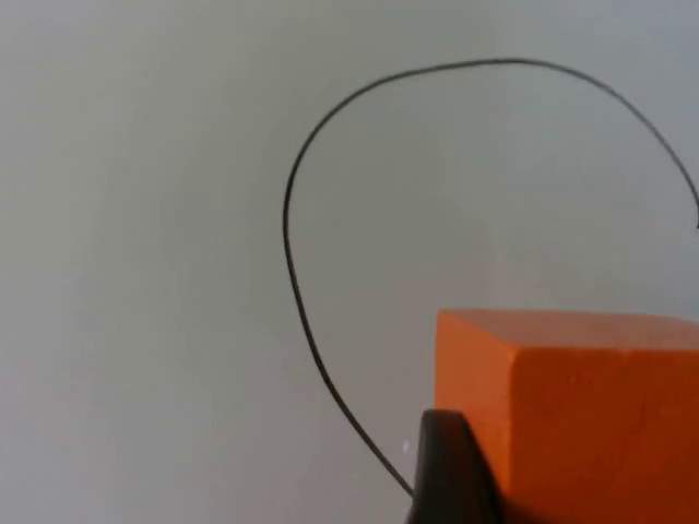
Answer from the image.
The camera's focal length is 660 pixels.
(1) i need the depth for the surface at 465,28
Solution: It's 182 mm away.
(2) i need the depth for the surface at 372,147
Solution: It's 183 mm away.
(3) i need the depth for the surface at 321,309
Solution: It's 184 mm away.
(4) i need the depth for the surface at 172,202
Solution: It's 183 mm away.
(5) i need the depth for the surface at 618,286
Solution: It's 184 mm away.
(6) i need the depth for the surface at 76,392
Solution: It's 186 mm away.
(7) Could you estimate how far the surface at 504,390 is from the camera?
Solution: Roughly 95 mm from the viewpoint.
